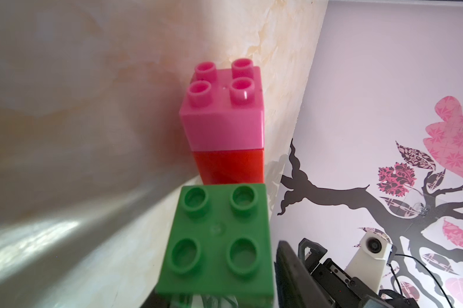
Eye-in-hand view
1. Would moving the gripper 22 millimeters in its pointing direction leave it still before the pink brick seen at column 222, row 110?
no
2. Sideways adjustment for the pink brick seen at column 222, row 110 (mm)?
left: 4 millimeters
3. what sideways move puts the gripper in line with the green brick seen at column 218, row 255 (mm)?
left: 5 millimeters
